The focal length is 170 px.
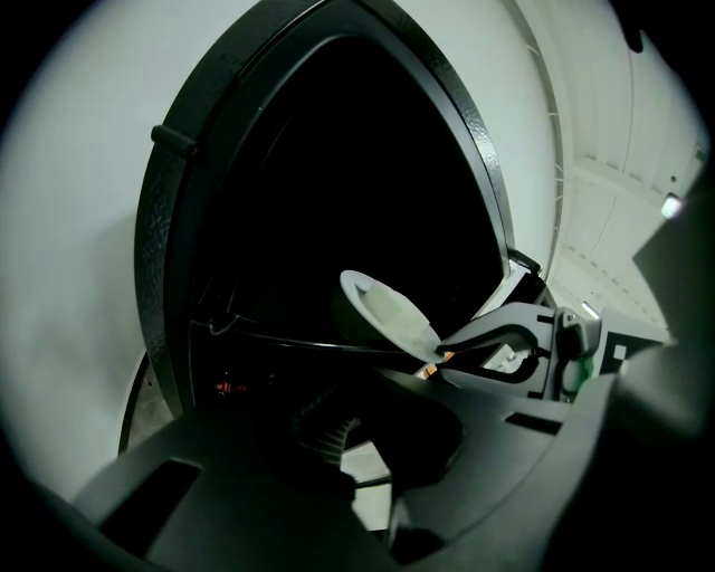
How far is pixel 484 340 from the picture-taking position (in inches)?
4.78

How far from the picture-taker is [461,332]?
13.6 centimetres

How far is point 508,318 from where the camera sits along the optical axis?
11.5 centimetres

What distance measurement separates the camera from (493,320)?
0.123m

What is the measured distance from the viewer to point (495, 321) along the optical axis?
0.121 metres

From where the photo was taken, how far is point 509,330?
0.113 m

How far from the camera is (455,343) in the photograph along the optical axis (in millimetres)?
134

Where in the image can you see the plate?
[384, 317]

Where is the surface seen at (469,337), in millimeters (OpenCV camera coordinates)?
(98, 46, 128)

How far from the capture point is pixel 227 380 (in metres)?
0.436
